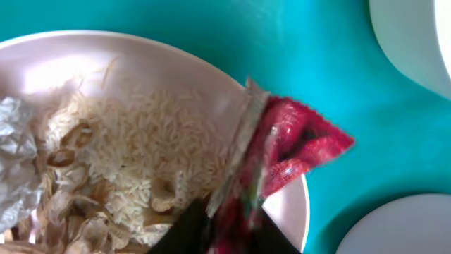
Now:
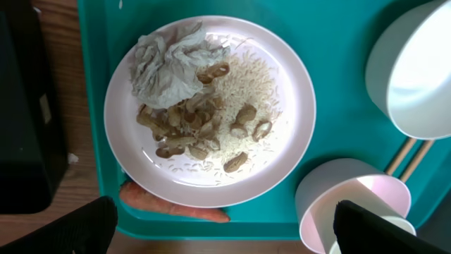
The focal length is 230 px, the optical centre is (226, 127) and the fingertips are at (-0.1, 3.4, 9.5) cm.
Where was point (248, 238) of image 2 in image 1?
out of view
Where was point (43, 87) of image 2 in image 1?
out of view
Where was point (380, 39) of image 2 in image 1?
out of view
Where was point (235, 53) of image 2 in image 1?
[105, 93]
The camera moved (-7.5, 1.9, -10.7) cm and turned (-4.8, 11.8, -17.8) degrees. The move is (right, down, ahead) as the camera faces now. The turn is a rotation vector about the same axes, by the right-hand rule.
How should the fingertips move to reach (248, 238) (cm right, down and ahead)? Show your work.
In image 1: out of view, so can't triangulate
Depth ≈ 28.9 cm
Right of the camera ≈ 2.8 cm
Down from the camera ≈ 14.1 cm
From the fingertips = (right, down, depth) - fingertips = (2.8, 14.1, 28.9) - (-0.1, 3.4, 9.5) = (2.9, 10.7, 19.4) cm
Is that point where the fingertips would close? no
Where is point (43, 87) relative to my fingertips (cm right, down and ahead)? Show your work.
In image 1: out of view, so can't triangulate
Depth ≈ 17.9 cm
Right of the camera ≈ -14.5 cm
Down from the camera ≈ -3.2 cm
From the fingertips = (right, down, depth) - fingertips = (-14.5, -3.2, 17.9) - (-0.1, 3.4, 9.5) = (-14.4, -6.6, 8.4) cm
Is that point where the fingertips would close? no
